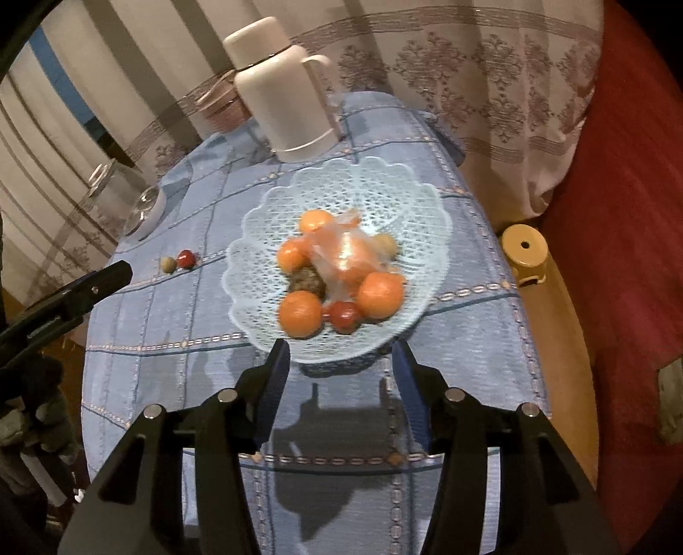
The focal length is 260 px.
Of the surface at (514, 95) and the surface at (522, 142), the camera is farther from the surface at (522, 142).
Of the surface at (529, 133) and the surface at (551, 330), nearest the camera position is the surface at (529, 133).
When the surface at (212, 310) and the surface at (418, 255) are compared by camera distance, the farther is the surface at (212, 310).
